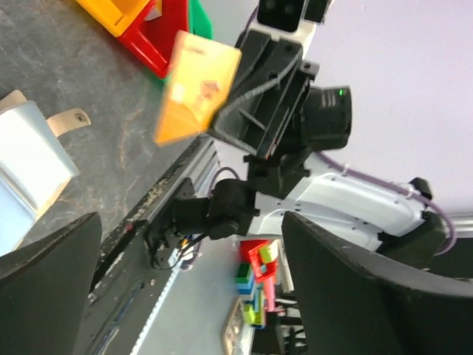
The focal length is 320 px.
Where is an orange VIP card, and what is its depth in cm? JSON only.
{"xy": [206, 59], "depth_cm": 18.8}
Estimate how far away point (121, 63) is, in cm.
48.1
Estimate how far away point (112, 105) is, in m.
0.448
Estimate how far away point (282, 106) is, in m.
0.277
